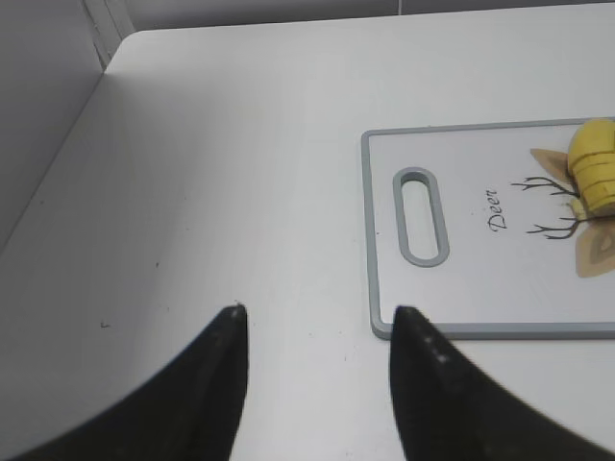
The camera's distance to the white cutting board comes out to 14.4 inches.
